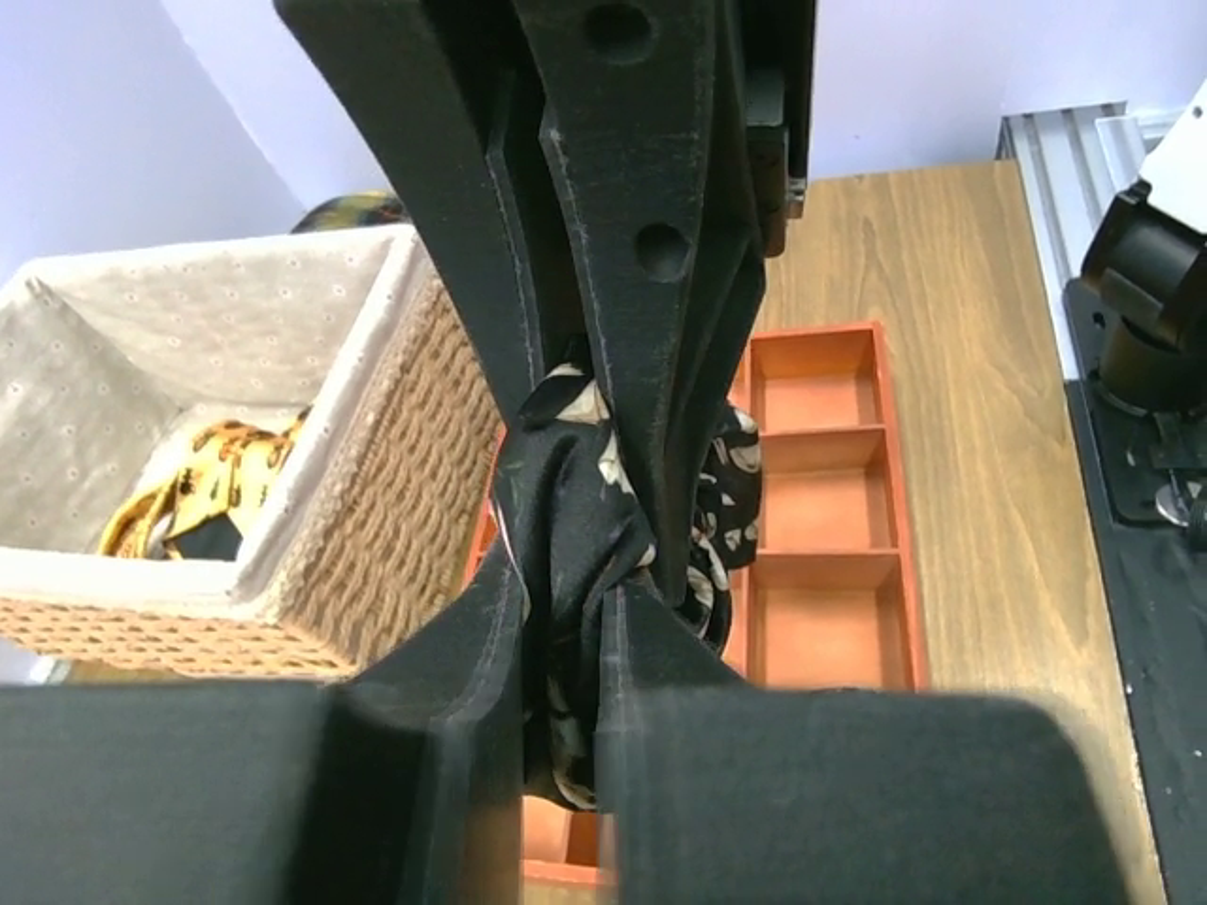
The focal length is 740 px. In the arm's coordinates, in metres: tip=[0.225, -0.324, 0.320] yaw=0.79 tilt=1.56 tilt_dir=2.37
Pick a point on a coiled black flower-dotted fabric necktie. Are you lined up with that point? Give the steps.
Coiled black flower-dotted fabric necktie: at (559, 462)
Where the gripper would land if lowered vertically: (576, 554)
Gap right in the image ≈ 0.008 m (measured in the arm's xy plane; from this camera angle, the point appears left of the landing spot)
Gap up in the image ≈ -0.006 m (measured in the arm's xy plane; from this camera angle, the point appears above the landing spot)
Image right, in the arm's axes = (cos(yaw), sin(yaw)) = (cos(0.79), sin(0.79)) = (0.704, 0.710)
Image up, in the arm's axes = (-sin(yaw), cos(yaw)) = (-0.710, 0.704)
Move = gap right · image right + gap up · image up = 0.008 · (0.704, 0.710) + (-0.006) · (-0.710, 0.704) = (0.010, 0.001) m
New position = tip + move = (0.225, -0.324) + (0.010, 0.001) = (0.235, -0.323) m
Length of the move = √(0.010² + 0.001²) = 0.010 m
Lined up (within 0.02 m)? 0.010 < 0.02, so yes
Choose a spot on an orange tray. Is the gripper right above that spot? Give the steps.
Orange tray: at (826, 617)
Where the gripper would land if lowered vertically: (576, 554)
Gap right in the image ≈ 0.059 m
Gap up in the image ≈ 0.121 m (measured in the arm's xy plane; from this camera angle, the point appears below the landing spot)
Image right, in the arm's axes = (cos(yaw), sin(yaw)) = (cos(0.79), sin(0.79)) = (0.704, 0.710)
Image up, in the arm's axes = (-sin(yaw), cos(yaw)) = (-0.710, 0.704)
Move = gap right · image right + gap up · image up = 0.059 · (0.704, 0.710) + 0.121 · (-0.710, 0.704) = (-0.044, 0.127) m
New position = tip + move = (0.225, -0.324) + (-0.044, 0.127) = (0.181, -0.197) m
Length of the move = √((-0.044)² + 0.127²) = 0.134 m
Lined up (within 0.02 m)? 0.134 ≥ 0.02, so no
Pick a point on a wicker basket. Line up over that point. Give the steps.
Wicker basket: at (353, 551)
Where the gripper would land if lowered vertically: (576, 554)
Gap right in the image ≈ -0.191 m
Gap up in the image ≈ 0.140 m
Image right, in the arm's axes = (cos(yaw), sin(yaw)) = (cos(0.79), sin(0.79)) = (0.704, 0.710)
Image up, in the arm's axes = (-sin(yaw), cos(yaw)) = (-0.710, 0.704)
Move = gap right · image right + gap up · image up = -0.191 · (0.704, 0.710) + 0.140 · (-0.710, 0.704) = (-0.234, -0.037) m
New position = tip + move = (0.225, -0.324) + (-0.234, -0.037) = (-0.009, -0.361) m
Length of the move = √((-0.234)² + (-0.037)²) = 0.237 m
Lined up before the move (within 0.02 m)? 0.237 ≥ 0.02, so no
